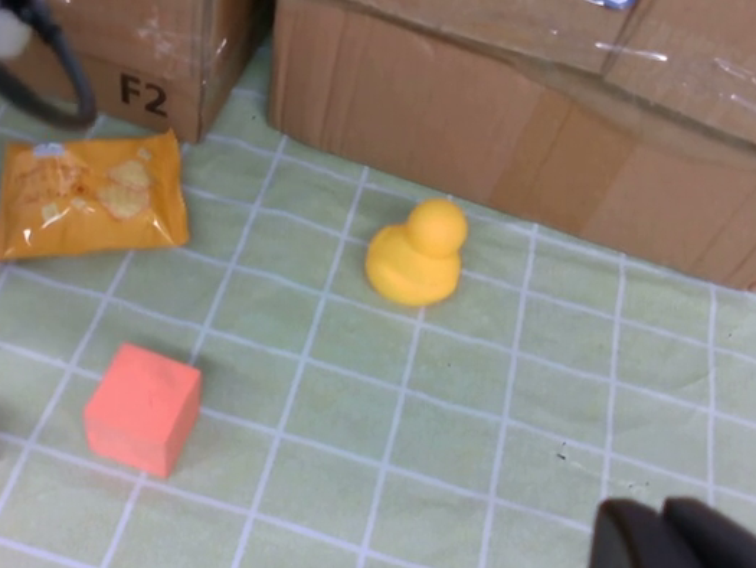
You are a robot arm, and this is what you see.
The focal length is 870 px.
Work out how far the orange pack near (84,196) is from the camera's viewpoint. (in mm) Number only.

405

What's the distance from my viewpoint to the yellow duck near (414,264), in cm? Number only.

41.5

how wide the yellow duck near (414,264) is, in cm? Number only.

4.4

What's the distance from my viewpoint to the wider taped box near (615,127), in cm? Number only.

40.5

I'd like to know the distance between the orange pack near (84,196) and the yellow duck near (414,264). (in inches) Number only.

6.2

